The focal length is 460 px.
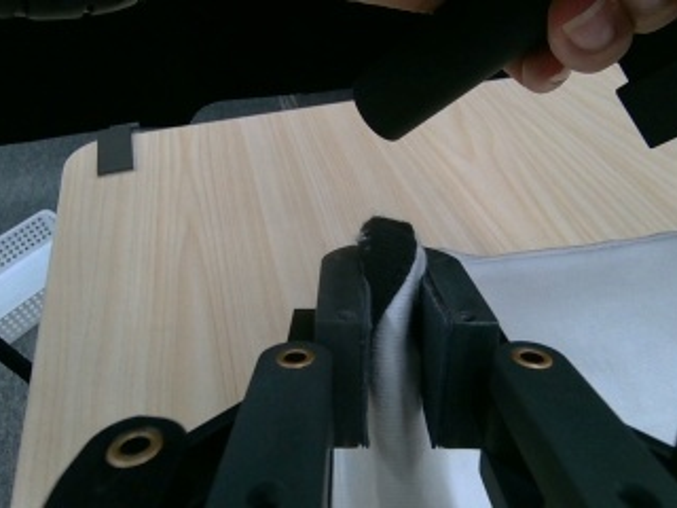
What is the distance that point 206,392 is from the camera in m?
0.186

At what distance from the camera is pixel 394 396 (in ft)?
0.291

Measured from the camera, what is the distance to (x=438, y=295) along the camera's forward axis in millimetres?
86

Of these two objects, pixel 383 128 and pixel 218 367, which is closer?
pixel 383 128

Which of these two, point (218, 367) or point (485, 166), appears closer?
point (218, 367)

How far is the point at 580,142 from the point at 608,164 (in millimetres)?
24

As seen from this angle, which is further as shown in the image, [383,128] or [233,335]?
[233,335]

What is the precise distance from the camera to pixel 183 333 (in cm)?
20.3

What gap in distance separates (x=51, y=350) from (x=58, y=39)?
1039mm

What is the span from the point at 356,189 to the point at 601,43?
6.74 inches

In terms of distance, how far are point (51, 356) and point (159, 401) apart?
0.055m

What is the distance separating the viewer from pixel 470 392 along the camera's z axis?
7.8 centimetres

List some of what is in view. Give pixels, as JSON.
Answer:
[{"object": "cloth", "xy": [656, 318]}]

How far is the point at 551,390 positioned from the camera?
6.3cm

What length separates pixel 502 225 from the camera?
0.247m

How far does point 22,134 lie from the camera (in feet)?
3.749

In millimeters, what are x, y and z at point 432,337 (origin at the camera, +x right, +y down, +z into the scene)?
(17, 15, 83)

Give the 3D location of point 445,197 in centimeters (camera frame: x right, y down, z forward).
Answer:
(6.1, -3.2, 26.1)
